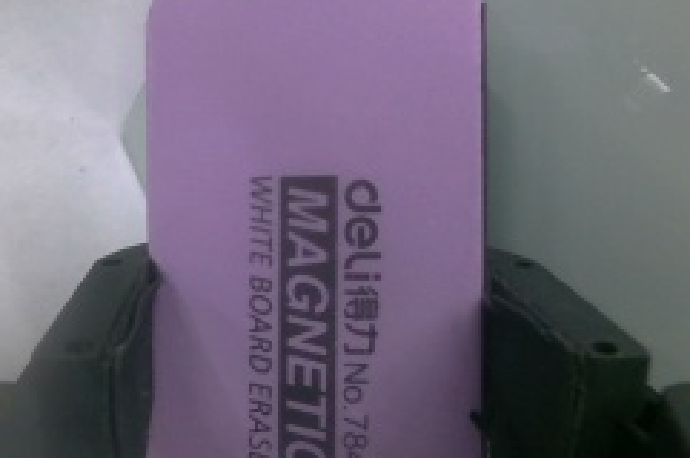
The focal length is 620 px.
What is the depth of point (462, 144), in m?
0.078
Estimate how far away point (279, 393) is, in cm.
8.1
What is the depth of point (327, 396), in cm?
8.0
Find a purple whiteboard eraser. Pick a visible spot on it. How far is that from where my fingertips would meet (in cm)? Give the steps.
Where the fingertips would meet: pixel (303, 290), depth ≈ 11.2 cm
Purple whiteboard eraser: pixel (316, 55), depth ≈ 8.1 cm
Forward = object depth − fingertip depth = 8.1 − 11.2 = -3.1 cm
Right of the fingertips ≈ -0.1 cm
Down from the fingertips ≈ -3.2 cm
Total distance = √(forward² + right² + down²) = √((-3.1)² + (-0.1)² + (-3.2)²) = 4.5 cm
